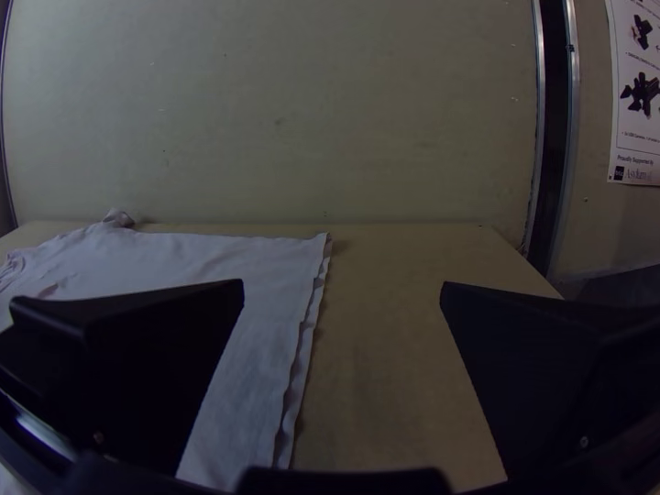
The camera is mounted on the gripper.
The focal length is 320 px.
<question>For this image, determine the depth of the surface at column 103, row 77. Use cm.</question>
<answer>Maybe 49.0 centimetres.</answer>
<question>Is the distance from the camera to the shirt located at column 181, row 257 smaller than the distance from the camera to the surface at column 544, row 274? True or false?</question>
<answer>True.</answer>
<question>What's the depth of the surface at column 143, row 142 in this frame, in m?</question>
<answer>The surface at column 143, row 142 sits about 0.547 metres away.</answer>
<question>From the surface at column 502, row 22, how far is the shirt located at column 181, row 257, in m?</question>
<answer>They're about 0.693 metres apart.</answer>
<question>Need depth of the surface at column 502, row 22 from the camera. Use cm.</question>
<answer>Approximately 40.4 centimetres.</answer>
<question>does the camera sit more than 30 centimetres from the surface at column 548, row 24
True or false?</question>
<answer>True.</answer>
